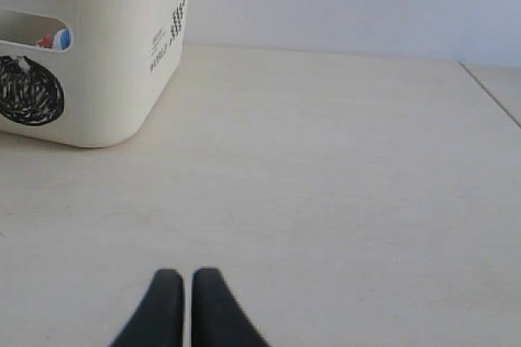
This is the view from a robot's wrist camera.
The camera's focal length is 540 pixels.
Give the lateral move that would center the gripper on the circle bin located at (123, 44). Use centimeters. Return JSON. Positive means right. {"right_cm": -5.0}
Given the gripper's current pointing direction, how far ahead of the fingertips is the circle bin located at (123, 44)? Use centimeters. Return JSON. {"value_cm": 31.1}
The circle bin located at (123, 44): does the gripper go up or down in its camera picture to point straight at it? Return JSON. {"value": "up"}
